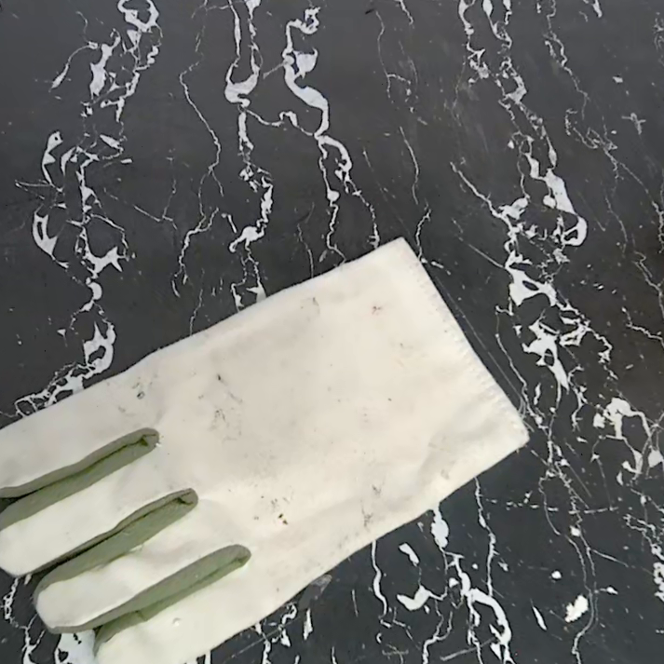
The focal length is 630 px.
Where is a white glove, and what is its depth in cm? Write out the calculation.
Position in the image: (279, 441)
Edges: (34, 576), (477, 355)
Size in pixels = sqrt((477 - 34)^2 + (576 - 355)^2) = 495 px
Physical size: about 24.7 cm
Distance = focal length * physical size / size in pixels = 630 * 24.7 / 495 = 31.4 cm
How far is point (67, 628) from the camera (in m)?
0.27
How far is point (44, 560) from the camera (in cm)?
28.7
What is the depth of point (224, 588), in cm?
29.0
